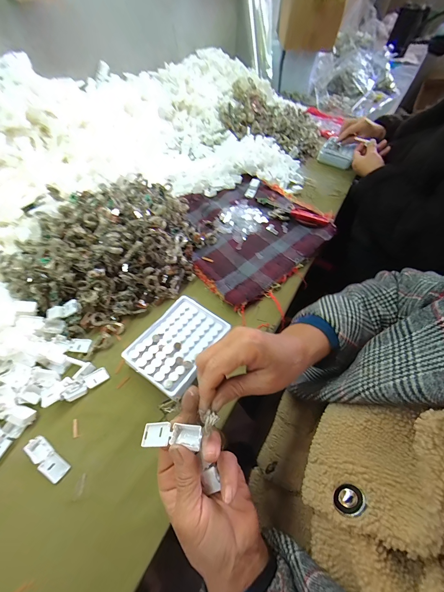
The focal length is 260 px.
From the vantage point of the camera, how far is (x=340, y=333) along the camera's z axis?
30.3 centimetres

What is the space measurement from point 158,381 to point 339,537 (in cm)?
23.0

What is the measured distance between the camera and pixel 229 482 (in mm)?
223

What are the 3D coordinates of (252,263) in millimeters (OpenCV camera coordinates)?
(58, -61, 500)

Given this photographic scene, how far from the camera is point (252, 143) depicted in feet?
2.398

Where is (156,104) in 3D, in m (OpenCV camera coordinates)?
(-0.182, -0.532, 0.731)

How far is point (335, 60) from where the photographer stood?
1.323 meters

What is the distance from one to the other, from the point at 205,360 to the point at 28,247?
0.371 meters

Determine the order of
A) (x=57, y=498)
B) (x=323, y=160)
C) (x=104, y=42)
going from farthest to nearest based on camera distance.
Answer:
(x=323, y=160) > (x=104, y=42) > (x=57, y=498)

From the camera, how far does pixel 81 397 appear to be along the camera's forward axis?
34.9 cm

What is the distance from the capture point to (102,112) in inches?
22.92

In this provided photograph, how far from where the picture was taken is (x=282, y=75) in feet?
4.291

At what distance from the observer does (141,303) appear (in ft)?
1.411

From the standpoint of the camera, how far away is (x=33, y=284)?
0.390 metres

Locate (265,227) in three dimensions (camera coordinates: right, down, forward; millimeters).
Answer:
(93, -145, 561)

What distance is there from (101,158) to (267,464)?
24.72 inches

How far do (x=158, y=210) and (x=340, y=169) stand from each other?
63.8 centimetres

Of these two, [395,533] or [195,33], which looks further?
[195,33]

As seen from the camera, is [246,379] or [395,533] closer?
[395,533]

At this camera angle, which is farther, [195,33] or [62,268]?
[195,33]

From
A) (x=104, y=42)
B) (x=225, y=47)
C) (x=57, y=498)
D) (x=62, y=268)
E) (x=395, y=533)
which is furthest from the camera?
(x=225, y=47)

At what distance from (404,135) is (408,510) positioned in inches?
32.33

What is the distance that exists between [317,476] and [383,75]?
1816 mm
